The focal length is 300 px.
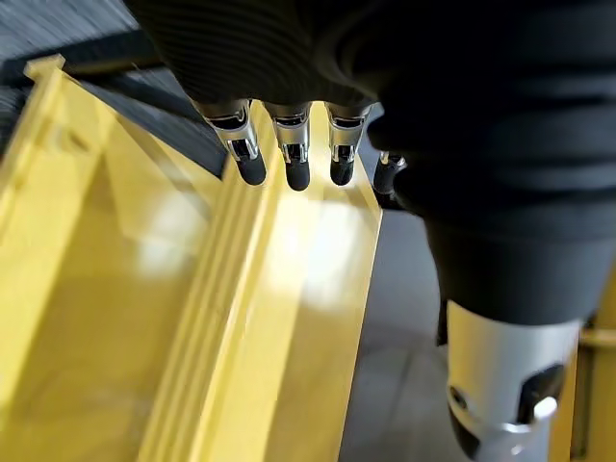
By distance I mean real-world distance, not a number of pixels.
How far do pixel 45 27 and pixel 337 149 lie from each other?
60.8 cm

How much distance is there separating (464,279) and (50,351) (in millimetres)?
485

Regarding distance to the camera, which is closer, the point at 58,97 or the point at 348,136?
the point at 348,136

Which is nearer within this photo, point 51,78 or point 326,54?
point 326,54

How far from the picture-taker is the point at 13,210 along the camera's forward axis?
32.1 centimetres

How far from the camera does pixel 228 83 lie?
0.081 metres

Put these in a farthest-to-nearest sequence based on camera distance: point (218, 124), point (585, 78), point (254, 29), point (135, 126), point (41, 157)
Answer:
1. point (135, 126)
2. point (41, 157)
3. point (218, 124)
4. point (254, 29)
5. point (585, 78)

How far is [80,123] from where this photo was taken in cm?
38.0

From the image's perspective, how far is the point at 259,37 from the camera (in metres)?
0.064

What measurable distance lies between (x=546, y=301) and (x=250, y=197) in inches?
7.06

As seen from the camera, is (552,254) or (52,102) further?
(52,102)

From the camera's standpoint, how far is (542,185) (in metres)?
0.047

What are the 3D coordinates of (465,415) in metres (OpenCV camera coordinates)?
(0.036, 0.040, 0.073)

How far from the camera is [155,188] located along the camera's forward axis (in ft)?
1.611

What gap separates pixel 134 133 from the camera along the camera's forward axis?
0.453 m

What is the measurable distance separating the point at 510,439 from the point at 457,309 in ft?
0.111

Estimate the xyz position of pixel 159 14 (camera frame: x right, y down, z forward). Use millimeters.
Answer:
(-33, -50, 64)

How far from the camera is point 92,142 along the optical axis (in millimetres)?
396

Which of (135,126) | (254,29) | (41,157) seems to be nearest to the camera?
(254,29)

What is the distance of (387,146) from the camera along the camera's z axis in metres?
0.062

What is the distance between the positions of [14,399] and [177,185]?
1.179 ft

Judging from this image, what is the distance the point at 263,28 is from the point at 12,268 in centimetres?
41.9

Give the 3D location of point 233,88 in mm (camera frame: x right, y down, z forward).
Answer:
(-22, -44, 83)
